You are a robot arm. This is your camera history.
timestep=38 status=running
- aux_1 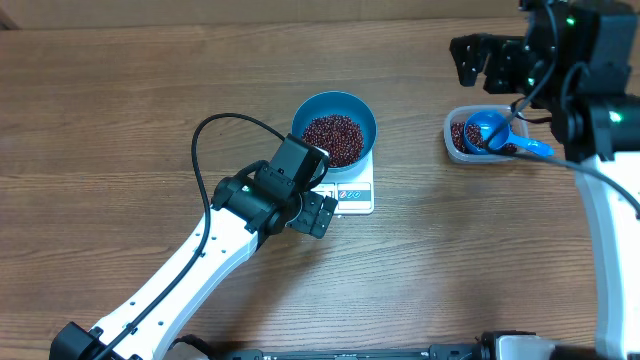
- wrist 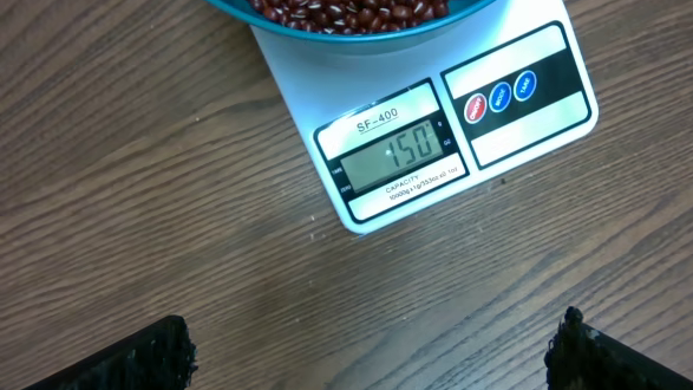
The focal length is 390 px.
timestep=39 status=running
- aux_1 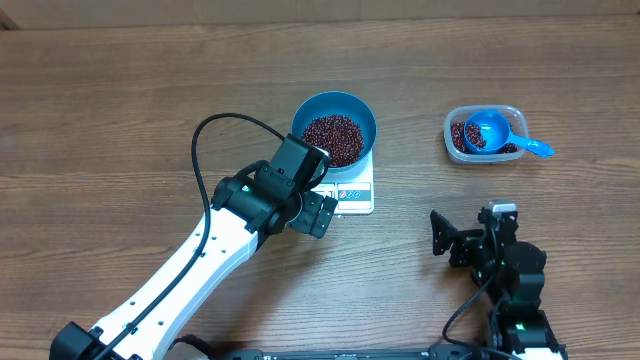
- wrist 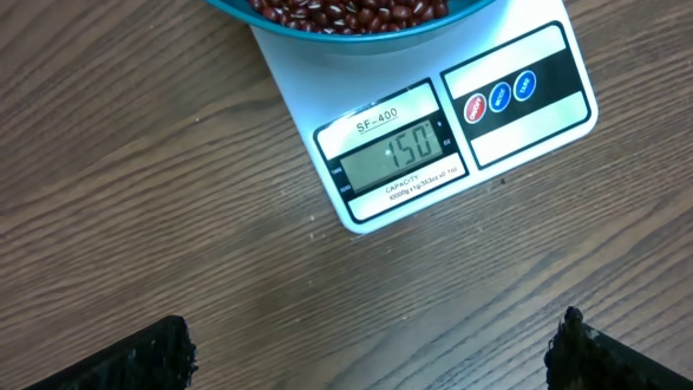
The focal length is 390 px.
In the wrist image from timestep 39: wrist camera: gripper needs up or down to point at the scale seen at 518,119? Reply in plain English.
The gripper should go up.
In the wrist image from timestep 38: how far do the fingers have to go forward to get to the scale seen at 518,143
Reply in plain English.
About 130mm.
